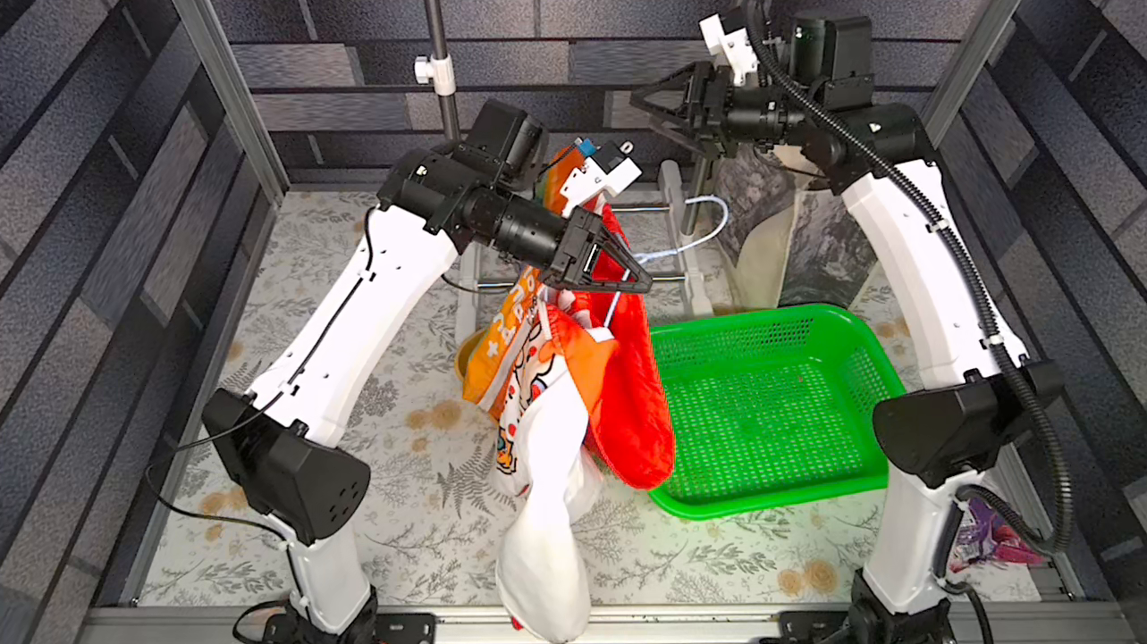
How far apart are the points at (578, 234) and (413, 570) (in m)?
0.52
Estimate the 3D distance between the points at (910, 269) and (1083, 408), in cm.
53.3
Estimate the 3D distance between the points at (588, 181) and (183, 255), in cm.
68.3
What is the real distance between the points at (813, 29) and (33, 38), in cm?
78.6
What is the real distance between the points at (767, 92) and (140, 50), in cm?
80.7
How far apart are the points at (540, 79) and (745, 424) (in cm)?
64.1
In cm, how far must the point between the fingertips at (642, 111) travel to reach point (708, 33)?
10.5
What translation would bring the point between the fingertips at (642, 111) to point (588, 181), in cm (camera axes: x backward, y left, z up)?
8.3, 6.3, -8.6
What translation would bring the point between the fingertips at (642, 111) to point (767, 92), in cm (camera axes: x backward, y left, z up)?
7.6, -11.3, 0.3
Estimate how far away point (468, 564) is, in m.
0.82
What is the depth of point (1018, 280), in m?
0.95
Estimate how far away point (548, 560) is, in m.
0.60
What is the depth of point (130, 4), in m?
0.84
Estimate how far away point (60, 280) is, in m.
0.72
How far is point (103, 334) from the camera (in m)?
0.79
